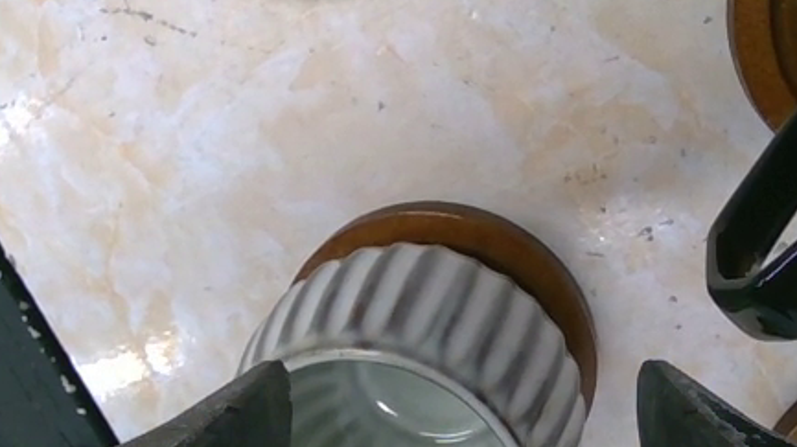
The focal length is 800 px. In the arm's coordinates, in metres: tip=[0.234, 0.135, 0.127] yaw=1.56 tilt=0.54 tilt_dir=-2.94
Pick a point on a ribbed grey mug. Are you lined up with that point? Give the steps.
Ribbed grey mug: at (422, 350)
Spot straight below the gripper: (513, 213)
Offset right in the image ≈ -0.015 m
Offset up in the image ≈ -0.012 m
Image right, in the arm's axes = (cos(yaw), sin(yaw)) = (cos(1.56), sin(1.56)) = (0.011, 1.000)
Image up, in the arm's axes = (-sin(yaw), cos(yaw)) = (-1.000, 0.011)
Move = offset right * image right + offset up * image up = -0.015 * (0.011, 1.000) + (-0.012) * (-1.000, 0.011) = (0.012, -0.015) m
New position = tip + move = (0.234, 0.135) + (0.012, -0.015) = (0.246, 0.120) m
Length of the move = sqrt(0.012^2 + (-0.015)^2) = 0.019 m
Lined up (within 0.02 m)? 0.019 < 0.02, so yes
